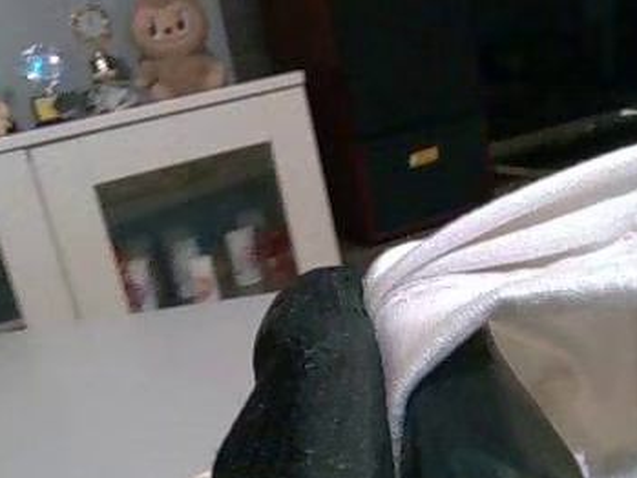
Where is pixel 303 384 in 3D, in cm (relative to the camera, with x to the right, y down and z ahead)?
(-0.1, 1.3, 6.4)

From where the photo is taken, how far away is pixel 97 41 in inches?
45.97

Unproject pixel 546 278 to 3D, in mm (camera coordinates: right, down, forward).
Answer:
(22, 4, 73)

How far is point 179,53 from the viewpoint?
1.173 m

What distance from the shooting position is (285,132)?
0.987 m

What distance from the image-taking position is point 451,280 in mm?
76

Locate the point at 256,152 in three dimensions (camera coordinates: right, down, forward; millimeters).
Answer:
(-82, -113, 986)

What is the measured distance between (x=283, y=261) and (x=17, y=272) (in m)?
0.350

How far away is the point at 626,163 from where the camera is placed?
81 millimetres

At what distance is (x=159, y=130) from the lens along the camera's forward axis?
931mm

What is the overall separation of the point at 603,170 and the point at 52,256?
2.936ft

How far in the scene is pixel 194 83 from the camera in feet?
3.881

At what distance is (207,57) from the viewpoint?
1.206 metres

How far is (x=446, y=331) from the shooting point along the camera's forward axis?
0.068 m
